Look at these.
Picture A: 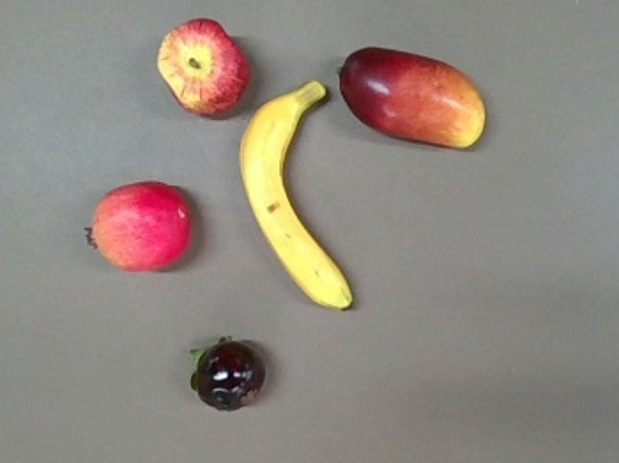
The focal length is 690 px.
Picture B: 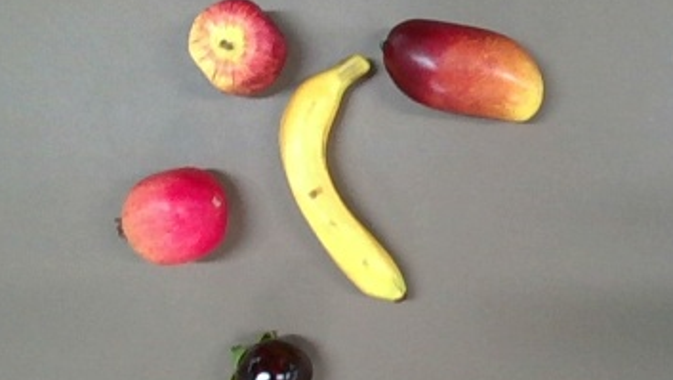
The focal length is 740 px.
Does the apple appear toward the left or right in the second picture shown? Left
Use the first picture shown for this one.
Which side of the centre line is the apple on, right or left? Left
